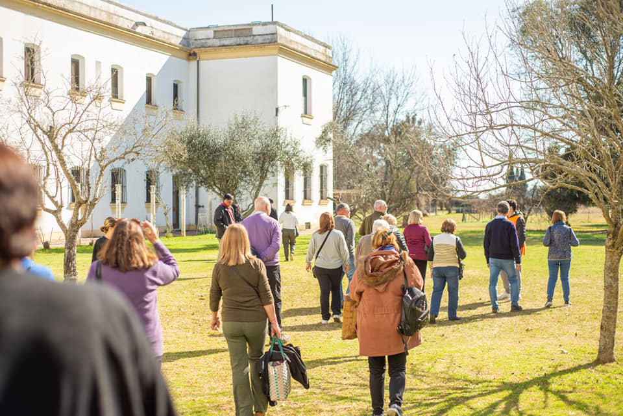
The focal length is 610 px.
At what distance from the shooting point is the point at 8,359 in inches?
53.6

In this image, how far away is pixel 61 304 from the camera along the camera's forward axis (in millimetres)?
1413

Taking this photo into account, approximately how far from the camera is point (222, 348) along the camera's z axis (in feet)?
31.2

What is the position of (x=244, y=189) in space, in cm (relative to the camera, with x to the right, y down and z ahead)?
(-305, -83, 2788)

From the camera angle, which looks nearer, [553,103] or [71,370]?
[71,370]

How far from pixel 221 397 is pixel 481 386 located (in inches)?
121

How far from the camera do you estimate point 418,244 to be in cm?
1159

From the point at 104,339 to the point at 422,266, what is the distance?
1072cm

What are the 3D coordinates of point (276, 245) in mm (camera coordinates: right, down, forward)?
(-518, 551, 8969)

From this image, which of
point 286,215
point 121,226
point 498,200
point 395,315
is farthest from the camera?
point 498,200

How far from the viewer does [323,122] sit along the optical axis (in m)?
40.2

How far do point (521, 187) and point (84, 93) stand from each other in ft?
103

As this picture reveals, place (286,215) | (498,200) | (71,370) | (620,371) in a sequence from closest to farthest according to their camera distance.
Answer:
(71,370) → (620,371) → (286,215) → (498,200)

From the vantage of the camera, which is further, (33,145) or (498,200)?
(498,200)

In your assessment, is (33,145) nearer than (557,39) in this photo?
No

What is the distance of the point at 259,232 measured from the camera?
353 inches

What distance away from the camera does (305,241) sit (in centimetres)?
3098

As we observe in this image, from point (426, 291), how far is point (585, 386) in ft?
27.8

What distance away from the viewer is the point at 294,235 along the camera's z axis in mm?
20750

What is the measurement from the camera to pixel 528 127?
7.36 metres

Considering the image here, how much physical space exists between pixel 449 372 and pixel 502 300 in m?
6.13

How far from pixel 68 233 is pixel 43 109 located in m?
13.6

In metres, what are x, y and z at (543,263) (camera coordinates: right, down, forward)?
(7.94, 1.89, 20.98)
